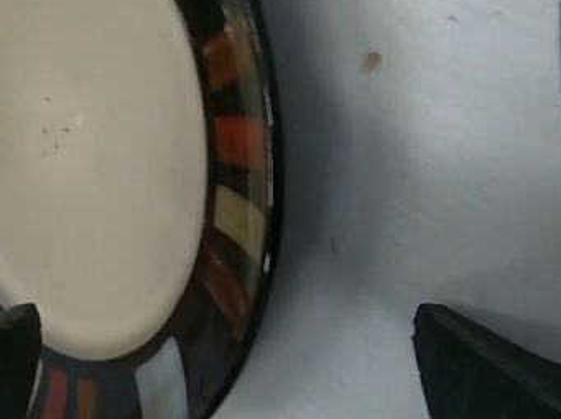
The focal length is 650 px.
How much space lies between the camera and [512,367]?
0.337 feet

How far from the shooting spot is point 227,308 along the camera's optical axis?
0.167 m

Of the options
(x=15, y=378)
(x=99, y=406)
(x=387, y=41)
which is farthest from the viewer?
(x=99, y=406)

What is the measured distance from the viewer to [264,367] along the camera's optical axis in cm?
19.0

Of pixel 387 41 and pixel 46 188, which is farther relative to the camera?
pixel 46 188

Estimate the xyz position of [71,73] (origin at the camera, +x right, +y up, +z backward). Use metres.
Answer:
(-0.069, 0.045, -0.209)

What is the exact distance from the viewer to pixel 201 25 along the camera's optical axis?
154 mm

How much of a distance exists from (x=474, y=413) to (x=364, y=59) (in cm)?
8.2

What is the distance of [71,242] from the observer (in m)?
0.229

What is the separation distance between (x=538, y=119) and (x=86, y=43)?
5.38 inches

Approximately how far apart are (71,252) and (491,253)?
0.487ft

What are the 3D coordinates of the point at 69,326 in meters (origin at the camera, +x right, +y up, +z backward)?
(-0.078, -0.043, -0.232)

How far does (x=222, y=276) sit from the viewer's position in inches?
6.63

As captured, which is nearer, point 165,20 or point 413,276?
point 413,276

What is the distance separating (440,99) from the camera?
14.4cm

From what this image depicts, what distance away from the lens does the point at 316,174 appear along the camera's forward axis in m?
0.167

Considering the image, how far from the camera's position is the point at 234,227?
16.0 cm

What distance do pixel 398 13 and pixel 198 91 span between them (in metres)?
0.059

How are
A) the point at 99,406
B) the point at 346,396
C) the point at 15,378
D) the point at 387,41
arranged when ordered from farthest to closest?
the point at 99,406, the point at 346,396, the point at 387,41, the point at 15,378

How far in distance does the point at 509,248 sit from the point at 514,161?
19 mm

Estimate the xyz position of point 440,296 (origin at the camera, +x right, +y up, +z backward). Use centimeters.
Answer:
(3.7, -2.0, -15.3)

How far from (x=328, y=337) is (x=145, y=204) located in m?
0.071

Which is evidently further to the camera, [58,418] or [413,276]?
[58,418]
